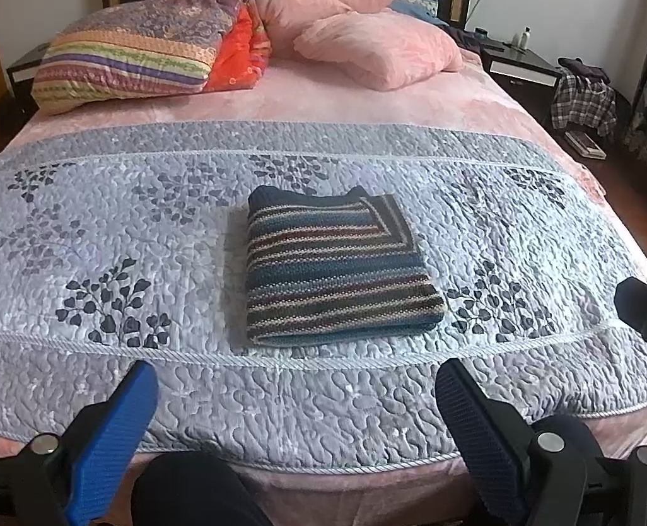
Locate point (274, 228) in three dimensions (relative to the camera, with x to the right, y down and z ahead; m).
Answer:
(-0.071, -0.050, 0.558)

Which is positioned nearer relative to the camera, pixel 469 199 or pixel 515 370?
pixel 515 370

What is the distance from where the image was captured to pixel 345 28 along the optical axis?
1041 mm

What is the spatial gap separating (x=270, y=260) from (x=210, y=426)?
232 millimetres

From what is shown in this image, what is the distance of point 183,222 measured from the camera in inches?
24.91

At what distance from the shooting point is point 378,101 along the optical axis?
1.031 m

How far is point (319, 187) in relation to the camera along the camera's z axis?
729 mm

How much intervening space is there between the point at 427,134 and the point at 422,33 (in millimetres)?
473

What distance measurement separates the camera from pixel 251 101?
0.971 m

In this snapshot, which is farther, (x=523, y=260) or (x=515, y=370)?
(x=523, y=260)

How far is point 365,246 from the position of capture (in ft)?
1.828

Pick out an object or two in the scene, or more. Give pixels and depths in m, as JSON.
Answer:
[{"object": "folded patterned quilt", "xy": [145, 42], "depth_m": 0.817}, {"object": "knitted striped sweater", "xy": [337, 269], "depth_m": 0.525}, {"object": "quilted grey bedspread", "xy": [108, 219], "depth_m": 0.620}, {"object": "soft pink sheet", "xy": [360, 99], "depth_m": 1.036}]

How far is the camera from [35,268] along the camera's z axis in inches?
20.56

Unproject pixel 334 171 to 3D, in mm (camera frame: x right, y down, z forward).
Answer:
(23, -185, 770)

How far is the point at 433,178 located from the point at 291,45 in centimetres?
72.9

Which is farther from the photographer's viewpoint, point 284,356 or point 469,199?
point 469,199

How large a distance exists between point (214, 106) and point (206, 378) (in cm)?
76.2

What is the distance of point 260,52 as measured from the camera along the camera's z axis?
3.628 feet
